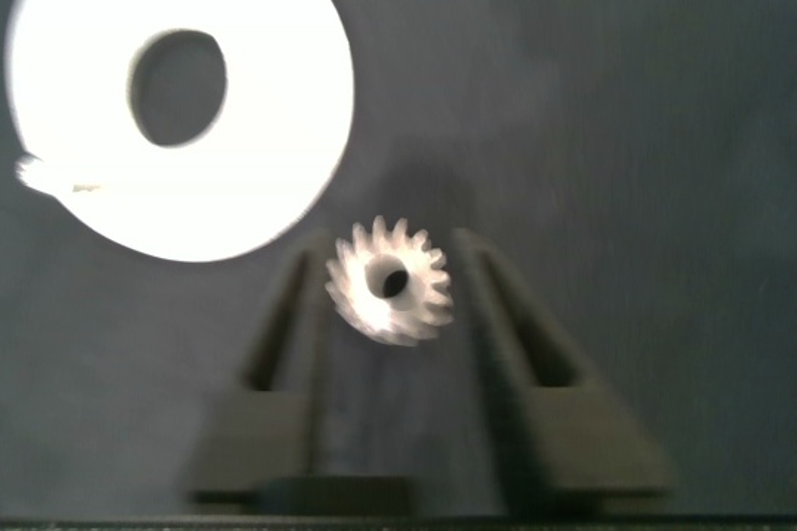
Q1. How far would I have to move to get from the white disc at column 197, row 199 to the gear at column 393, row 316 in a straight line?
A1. 10.5 cm

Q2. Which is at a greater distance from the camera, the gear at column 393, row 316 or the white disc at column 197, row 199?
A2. The white disc

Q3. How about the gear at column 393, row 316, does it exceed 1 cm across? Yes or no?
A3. Yes

